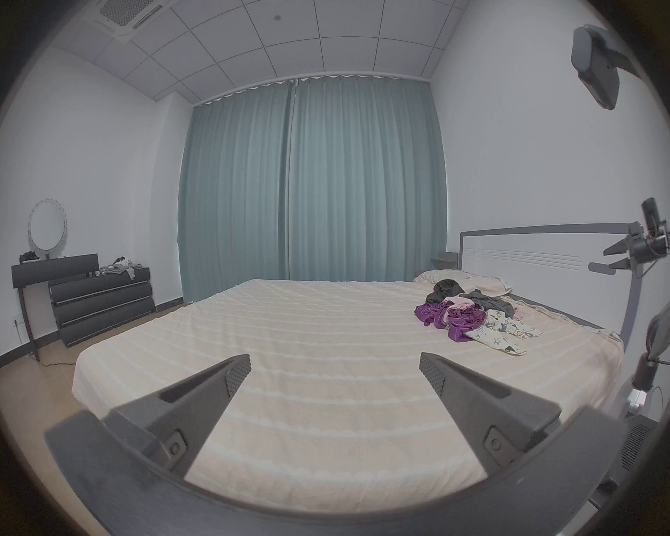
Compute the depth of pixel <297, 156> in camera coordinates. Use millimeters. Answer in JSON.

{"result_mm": 1736}

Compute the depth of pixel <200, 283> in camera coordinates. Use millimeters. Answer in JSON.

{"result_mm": 1975}

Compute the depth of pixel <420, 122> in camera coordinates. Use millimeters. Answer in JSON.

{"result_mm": 1615}

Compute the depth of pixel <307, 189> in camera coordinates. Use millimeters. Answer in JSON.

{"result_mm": 1774}

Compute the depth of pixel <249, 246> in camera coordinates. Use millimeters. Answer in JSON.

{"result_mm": 1869}

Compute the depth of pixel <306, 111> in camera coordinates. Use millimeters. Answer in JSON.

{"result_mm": 1669}

